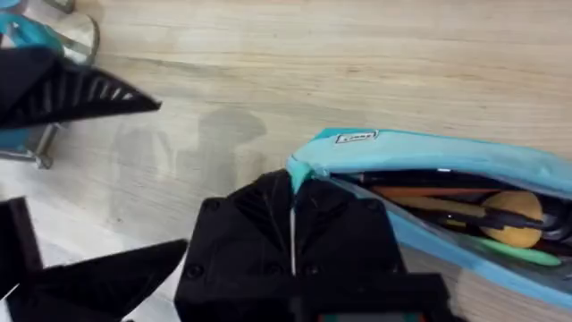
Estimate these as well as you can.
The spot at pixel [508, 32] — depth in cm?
28.2 centimetres

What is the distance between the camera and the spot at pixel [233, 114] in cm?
37.5 centimetres

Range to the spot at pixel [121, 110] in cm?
20.5 centimetres

